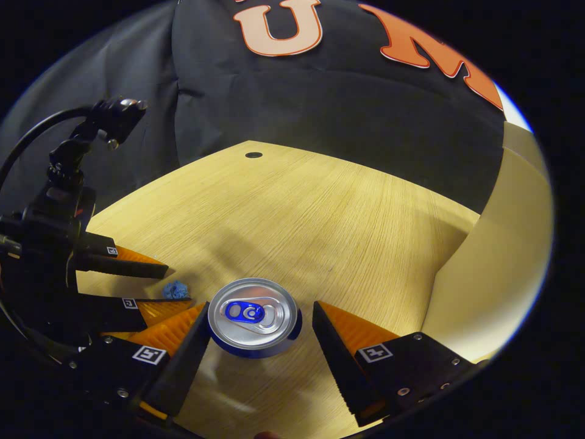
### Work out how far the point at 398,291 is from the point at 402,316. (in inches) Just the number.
1.5

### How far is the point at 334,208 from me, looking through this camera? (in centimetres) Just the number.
33.3

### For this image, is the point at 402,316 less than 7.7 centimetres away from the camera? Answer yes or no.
No.

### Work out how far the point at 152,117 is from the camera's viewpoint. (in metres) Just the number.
0.406

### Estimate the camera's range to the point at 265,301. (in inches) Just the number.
4.8

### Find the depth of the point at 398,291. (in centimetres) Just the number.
20.9

